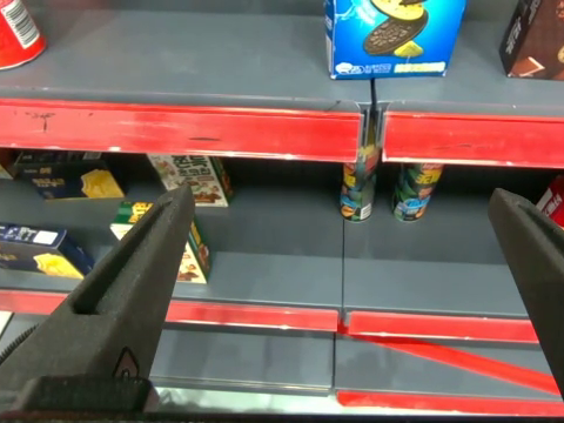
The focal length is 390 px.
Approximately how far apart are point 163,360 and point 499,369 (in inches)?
30.75

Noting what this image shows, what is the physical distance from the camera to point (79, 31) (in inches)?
15.51

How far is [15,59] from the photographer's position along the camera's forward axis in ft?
1.17

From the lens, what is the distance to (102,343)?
75 mm

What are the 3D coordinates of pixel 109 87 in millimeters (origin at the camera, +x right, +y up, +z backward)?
(-141, 103, -337)

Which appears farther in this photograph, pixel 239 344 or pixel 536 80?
pixel 239 344

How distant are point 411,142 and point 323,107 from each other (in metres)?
0.08

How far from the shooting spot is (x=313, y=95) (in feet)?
1.01

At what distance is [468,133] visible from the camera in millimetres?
303

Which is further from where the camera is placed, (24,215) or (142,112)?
(24,215)

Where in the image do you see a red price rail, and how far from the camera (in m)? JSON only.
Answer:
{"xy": [154, 123], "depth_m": 0.328}

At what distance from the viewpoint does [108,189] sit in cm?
76.6

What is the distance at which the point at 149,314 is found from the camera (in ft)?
0.32

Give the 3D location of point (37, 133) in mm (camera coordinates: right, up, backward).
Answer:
(-205, 66, -348)

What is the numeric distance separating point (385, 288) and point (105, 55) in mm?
487

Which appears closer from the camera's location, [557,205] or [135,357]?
[135,357]

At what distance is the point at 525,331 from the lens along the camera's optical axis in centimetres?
58.3

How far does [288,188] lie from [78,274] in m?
0.39
